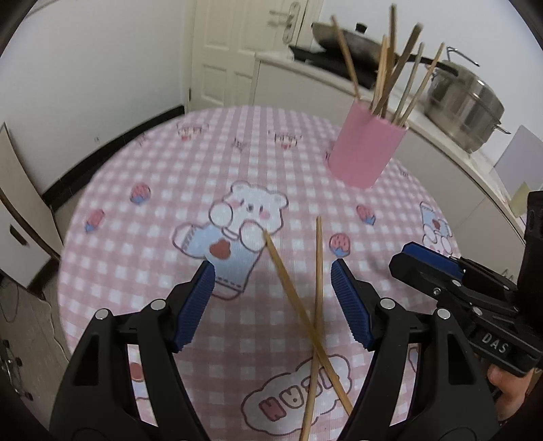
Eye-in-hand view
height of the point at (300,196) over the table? 0.0 cm
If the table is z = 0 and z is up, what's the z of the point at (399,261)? 8.1 cm
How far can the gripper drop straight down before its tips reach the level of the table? 5.5 cm
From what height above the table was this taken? 17.7 cm
